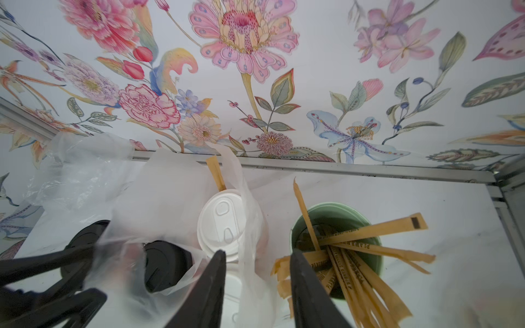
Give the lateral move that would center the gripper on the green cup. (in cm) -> 10.8 to the right
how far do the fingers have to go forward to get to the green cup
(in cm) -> 13.5
